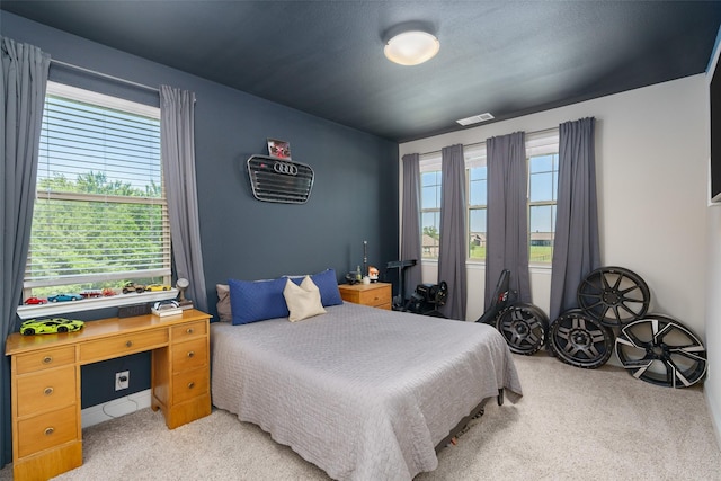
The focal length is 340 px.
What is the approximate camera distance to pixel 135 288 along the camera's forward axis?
2656 mm

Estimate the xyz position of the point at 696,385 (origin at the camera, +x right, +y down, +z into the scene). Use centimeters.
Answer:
(291, 126, 293)

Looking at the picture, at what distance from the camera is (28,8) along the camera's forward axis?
2090mm

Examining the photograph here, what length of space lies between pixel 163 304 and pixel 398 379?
6.20 ft

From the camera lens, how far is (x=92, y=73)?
247 centimetres

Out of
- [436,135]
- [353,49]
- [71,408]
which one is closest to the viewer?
[71,408]

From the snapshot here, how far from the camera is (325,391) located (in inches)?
69.6

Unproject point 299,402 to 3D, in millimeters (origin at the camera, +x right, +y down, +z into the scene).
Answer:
(-341, 901, 1880)

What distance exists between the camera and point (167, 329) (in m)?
2.36

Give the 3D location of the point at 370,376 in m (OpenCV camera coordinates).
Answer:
(0.05, 0.72, 1.79)

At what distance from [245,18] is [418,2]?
43.3 inches

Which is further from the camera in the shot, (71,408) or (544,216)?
(544,216)

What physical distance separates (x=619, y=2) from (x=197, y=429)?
3.84m

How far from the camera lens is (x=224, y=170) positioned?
321 centimetres

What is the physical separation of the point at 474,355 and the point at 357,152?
10.3ft

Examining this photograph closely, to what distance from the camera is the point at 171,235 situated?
2.79 meters

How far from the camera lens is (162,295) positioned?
9.10ft

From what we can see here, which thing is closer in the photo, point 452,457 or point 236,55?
point 452,457

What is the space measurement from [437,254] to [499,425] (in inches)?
107

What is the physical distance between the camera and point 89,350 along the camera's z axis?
205 cm

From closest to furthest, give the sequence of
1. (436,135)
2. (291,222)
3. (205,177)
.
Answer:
(205,177), (291,222), (436,135)

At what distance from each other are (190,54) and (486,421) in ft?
11.6

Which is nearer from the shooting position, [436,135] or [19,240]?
[19,240]
